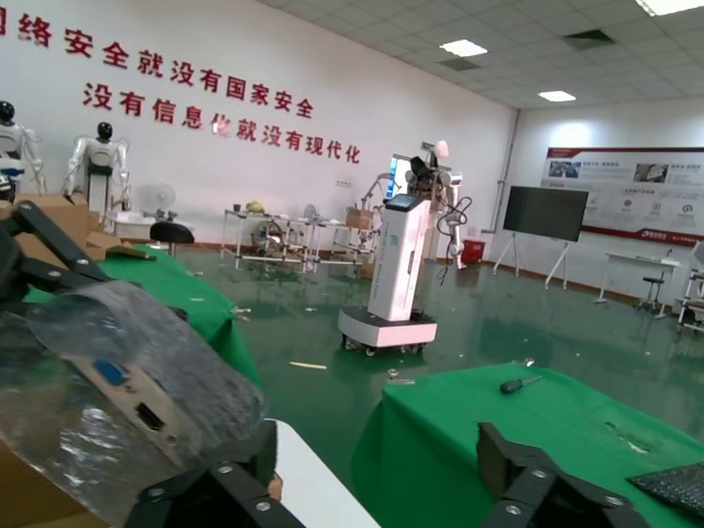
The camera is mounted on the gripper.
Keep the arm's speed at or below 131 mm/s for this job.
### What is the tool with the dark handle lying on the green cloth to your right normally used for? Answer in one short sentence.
It looks like a screwdriver, which is normally used for turning screws.

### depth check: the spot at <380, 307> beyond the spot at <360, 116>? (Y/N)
N

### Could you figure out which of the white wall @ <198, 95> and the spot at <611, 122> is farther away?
spot at <611, 122>

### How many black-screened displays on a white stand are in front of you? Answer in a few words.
Just one.

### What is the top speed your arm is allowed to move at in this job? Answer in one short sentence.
The arm may move at no more than 131 mm/s.

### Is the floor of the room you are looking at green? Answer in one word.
Yes

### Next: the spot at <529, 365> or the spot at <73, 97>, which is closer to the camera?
spot at <529, 365>

